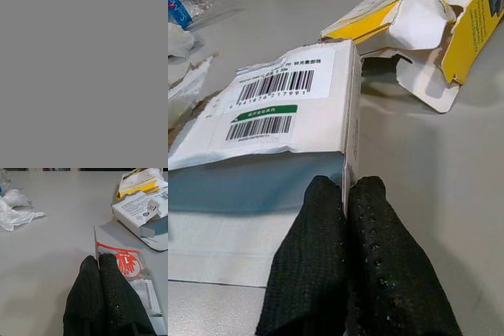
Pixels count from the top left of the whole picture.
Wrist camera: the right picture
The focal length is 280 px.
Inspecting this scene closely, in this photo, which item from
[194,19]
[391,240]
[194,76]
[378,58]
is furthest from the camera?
[194,19]

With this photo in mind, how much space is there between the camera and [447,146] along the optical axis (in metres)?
0.129

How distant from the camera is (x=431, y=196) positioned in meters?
0.112

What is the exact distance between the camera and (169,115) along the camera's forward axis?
0.415 feet

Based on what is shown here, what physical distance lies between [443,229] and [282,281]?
2.54 inches

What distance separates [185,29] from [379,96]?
386mm

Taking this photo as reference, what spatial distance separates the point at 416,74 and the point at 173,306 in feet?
0.486

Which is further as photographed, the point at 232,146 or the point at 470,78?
the point at 470,78

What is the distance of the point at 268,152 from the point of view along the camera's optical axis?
4.08 inches

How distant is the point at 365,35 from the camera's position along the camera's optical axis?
0.150m

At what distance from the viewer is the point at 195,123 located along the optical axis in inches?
4.97

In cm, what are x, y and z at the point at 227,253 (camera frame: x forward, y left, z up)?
(10.8, 4.2, -3.3)

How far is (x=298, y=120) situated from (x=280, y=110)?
11 mm

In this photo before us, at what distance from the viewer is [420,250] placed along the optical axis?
0.220 ft

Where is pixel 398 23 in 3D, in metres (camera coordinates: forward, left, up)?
(0.134, -0.030, 0.069)

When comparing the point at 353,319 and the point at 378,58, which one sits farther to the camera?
the point at 378,58

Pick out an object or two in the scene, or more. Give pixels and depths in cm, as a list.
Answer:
- white box [286, 112]: 11.1 cm

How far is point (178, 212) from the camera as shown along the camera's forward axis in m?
0.128
